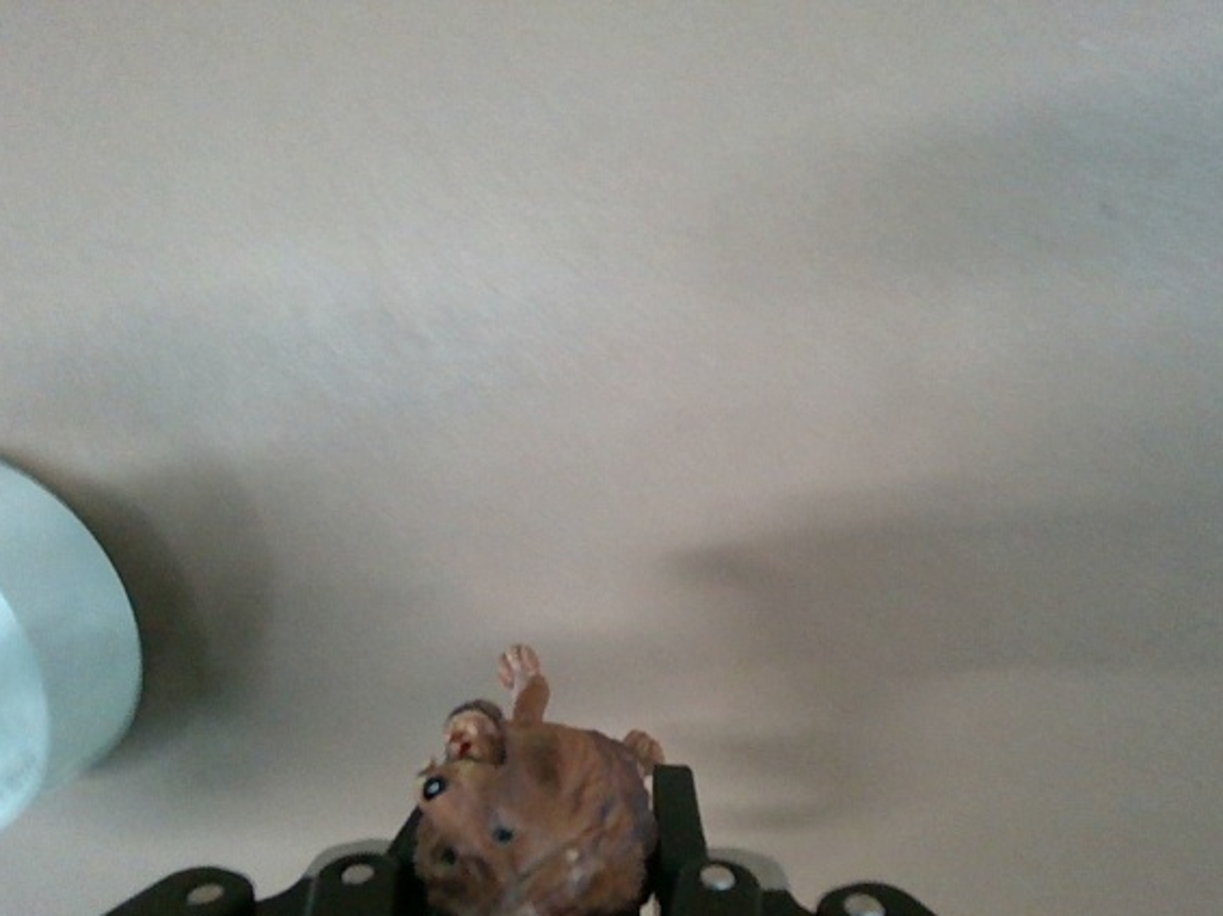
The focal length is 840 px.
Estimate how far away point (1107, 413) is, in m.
0.195
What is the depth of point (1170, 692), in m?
0.212
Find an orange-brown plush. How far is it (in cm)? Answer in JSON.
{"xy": [534, 832], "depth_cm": 11.3}
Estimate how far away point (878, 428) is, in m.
0.205
